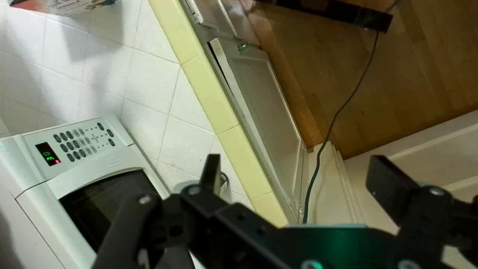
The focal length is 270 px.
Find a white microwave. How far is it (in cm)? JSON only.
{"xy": [75, 167], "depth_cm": 43.2}
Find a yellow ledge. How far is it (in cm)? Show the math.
Pixel: (198, 62)
Edges: (208, 117), (231, 105)
Size in pixels = sqrt((231 - 208)^2 + (117 - 105)^2) = 26 px
Real size: about 5.3 cm
Depth = focal length * real size / size in pixels = 270 * 5.3 / 26 = 55.0 cm
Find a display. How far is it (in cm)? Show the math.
Pixel: (43, 148)
Edges: (40, 143), (55, 164)
Size in pixels = sqrt((55 - 40)^2 + (164 - 143)^2) = 26 px
Real size: about 3.8 cm
Depth = focal length * real size / size in pixels = 270 * 3.8 / 26 = 39.5 cm
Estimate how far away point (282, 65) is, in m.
1.36
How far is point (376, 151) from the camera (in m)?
1.29
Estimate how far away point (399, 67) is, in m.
1.24
